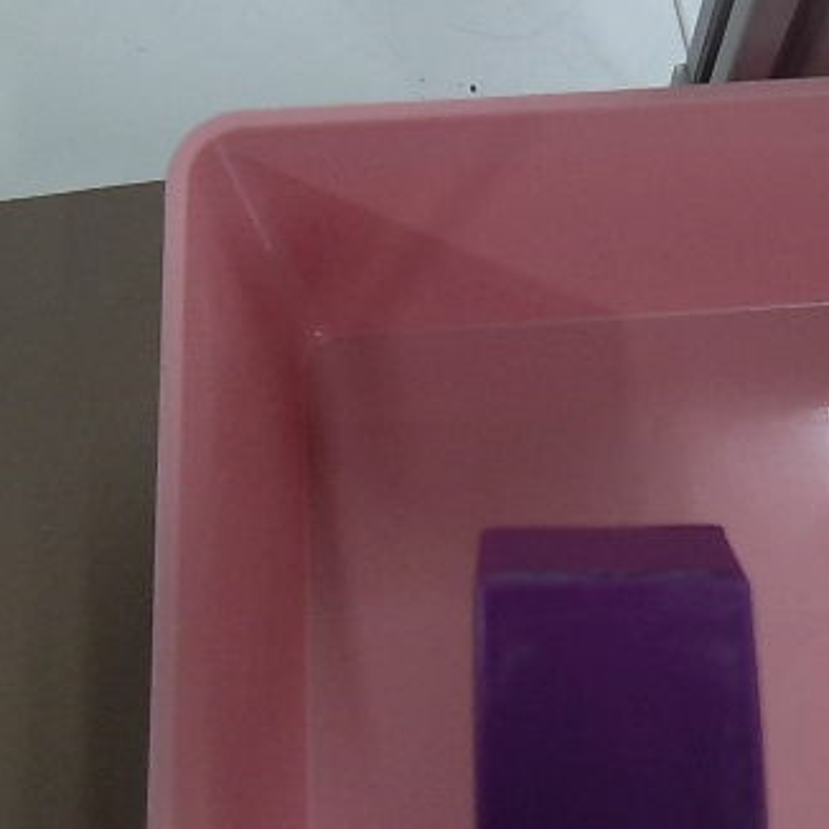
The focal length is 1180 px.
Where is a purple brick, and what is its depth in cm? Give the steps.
Location: (619, 741)
Edges: (479, 731), (759, 727)
Size in the image = √((759 − 479)² + (731 − 727)²) = 280 px
Real size ≈ 3.1 cm
Distance from the camera = focal length × real size ÷ size in the image = 1180 × 3.1 ÷ 280 = 13.1 cm
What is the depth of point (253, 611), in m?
0.24
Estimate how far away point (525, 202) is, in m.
0.27
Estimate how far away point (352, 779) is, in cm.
28.3
